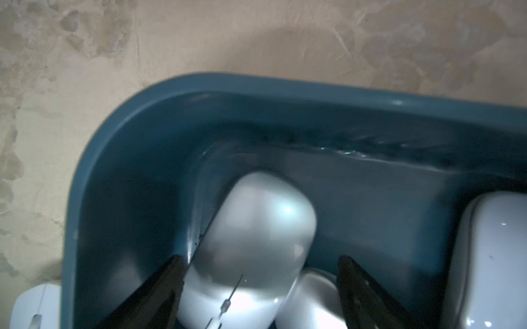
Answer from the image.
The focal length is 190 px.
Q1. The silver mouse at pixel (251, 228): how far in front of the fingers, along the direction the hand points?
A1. Estimated 0.013 metres.

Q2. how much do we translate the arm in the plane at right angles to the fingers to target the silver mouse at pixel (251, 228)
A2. About 0.006 metres left and 0.013 metres up.

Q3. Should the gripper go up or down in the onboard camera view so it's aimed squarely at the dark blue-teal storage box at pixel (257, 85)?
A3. Go up to aim at the dark blue-teal storage box at pixel (257, 85).

